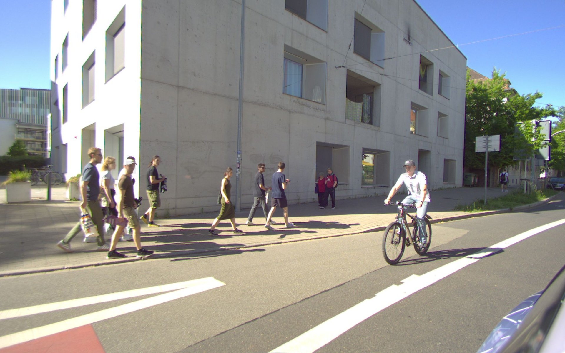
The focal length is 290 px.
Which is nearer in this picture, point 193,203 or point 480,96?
point 193,203

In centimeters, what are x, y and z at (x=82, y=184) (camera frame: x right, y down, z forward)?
(-355, 19, 528)

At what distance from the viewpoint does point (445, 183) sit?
2479 cm

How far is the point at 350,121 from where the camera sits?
15019 mm

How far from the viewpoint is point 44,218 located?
770cm

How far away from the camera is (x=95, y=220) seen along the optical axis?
218 inches

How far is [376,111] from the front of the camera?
17447 millimetres

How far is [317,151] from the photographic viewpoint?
1345cm

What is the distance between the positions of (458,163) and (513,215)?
16989mm

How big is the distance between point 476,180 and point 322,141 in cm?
2386

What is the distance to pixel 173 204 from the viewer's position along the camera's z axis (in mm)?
8815

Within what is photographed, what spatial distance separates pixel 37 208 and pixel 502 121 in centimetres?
3475

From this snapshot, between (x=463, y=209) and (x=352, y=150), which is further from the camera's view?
(x=352, y=150)

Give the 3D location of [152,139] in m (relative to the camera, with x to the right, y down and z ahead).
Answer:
(-3.62, -0.93, 8.35)

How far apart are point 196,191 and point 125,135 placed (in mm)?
2728

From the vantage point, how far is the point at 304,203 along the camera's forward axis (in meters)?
12.6

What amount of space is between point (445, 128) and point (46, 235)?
2745 cm

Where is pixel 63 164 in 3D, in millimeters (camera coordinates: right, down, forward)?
(-14891, -542, 20181)

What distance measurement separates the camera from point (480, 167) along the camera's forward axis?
1254 inches

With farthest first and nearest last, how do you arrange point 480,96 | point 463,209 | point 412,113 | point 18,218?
point 480,96 > point 412,113 > point 463,209 > point 18,218

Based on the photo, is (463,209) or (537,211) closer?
(463,209)

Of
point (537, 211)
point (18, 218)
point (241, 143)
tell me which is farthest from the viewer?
point (537, 211)

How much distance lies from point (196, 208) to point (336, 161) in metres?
8.08
